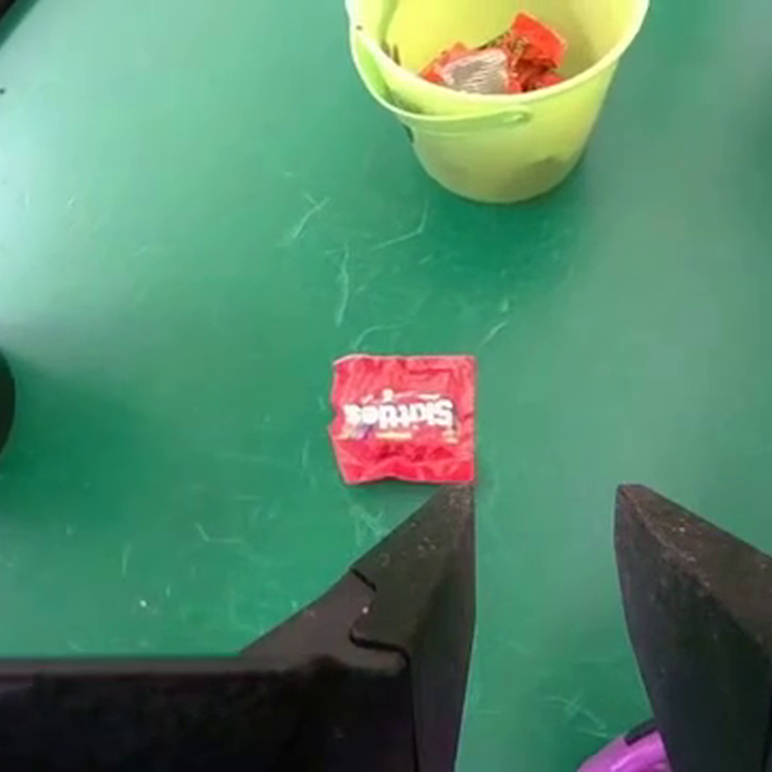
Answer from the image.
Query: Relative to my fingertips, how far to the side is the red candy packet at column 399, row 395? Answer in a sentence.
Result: The lateral offset of the red candy packet at column 399, row 395 from the gripper fingertips is 5.8 centimetres left.
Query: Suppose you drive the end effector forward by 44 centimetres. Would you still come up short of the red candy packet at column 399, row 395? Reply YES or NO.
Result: NO
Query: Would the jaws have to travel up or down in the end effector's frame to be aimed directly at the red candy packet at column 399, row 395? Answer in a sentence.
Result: In the gripper's frame, the vertical direction toward the red candy packet at column 399, row 395 is down.
